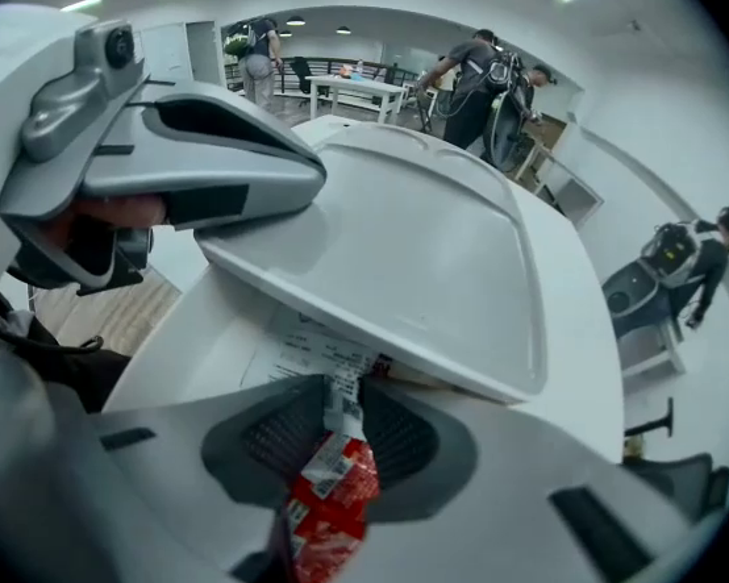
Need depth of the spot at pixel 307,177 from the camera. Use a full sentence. The camera is separated from the spot at pixel 307,177 by 81 millimetres.
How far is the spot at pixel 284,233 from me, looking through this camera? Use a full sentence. By my estimate, the spot at pixel 284,233 is 90 millimetres from the camera.
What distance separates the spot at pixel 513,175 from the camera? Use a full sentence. In camera coordinates, the spot at pixel 513,175 has a depth of 2684 millimetres.
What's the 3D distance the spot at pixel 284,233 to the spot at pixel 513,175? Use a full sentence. The straight-line distance between the spot at pixel 284,233 and the spot at pixel 513,175 is 4170 millimetres.
